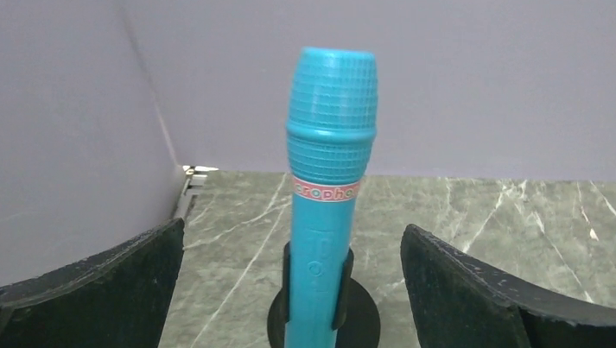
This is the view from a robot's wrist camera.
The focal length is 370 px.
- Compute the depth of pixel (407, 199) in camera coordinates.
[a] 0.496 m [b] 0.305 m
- [a]
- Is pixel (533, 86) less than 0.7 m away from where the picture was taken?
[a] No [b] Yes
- [b]
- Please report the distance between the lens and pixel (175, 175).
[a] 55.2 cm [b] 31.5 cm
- [a]
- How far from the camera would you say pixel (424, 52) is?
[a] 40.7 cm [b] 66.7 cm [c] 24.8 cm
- [a]
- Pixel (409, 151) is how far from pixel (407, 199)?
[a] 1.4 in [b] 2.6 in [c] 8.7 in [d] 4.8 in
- [b]
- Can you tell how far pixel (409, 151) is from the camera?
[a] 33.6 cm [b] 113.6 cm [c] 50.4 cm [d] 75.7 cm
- [c]
